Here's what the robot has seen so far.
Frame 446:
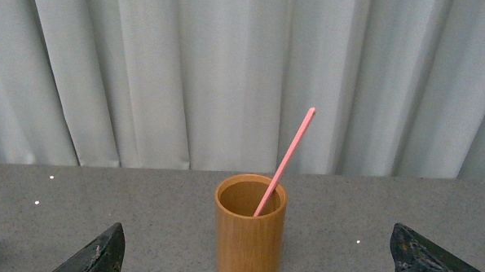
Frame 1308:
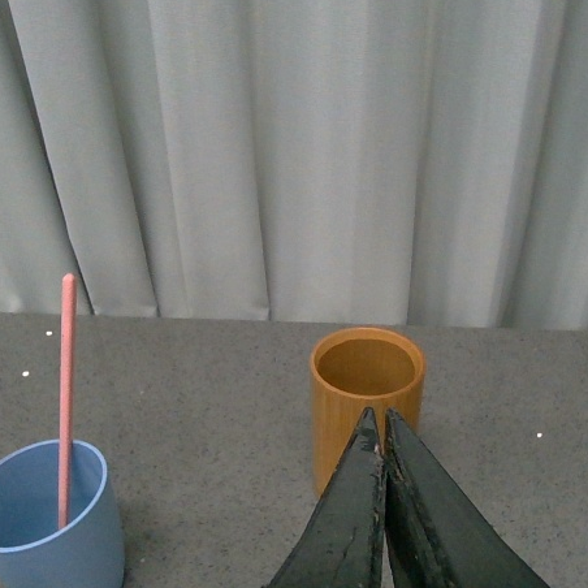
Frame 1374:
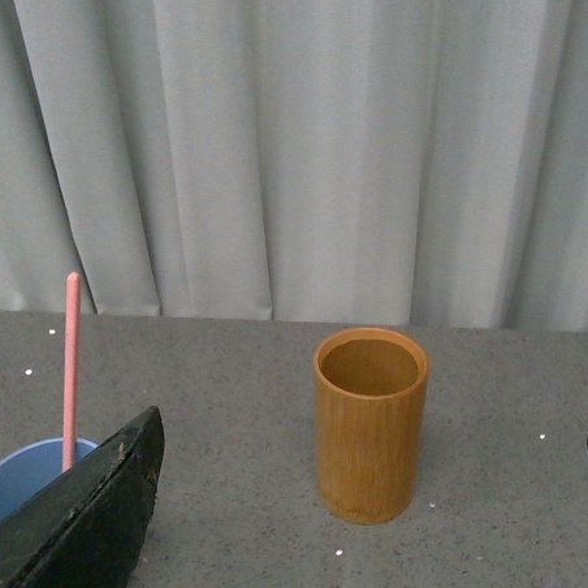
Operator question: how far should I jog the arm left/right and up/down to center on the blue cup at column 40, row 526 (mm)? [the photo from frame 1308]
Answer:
Left by 192 millimeters / down by 222 millimeters
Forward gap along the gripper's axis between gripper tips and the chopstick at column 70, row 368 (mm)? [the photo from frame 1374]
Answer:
146 millimeters
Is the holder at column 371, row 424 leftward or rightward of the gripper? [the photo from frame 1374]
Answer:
Right
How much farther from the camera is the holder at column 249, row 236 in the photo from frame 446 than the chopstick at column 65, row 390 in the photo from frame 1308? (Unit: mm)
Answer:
64 millimeters
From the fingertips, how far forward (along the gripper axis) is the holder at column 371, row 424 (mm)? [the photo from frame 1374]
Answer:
180 millimeters
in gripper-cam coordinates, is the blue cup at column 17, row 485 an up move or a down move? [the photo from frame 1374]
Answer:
Down
